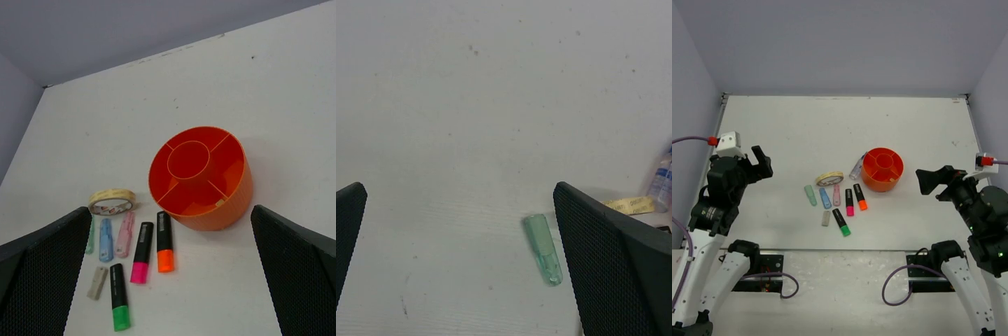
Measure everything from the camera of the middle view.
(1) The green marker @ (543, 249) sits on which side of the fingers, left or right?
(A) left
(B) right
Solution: B
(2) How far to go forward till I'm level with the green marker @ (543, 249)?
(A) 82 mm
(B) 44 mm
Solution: A
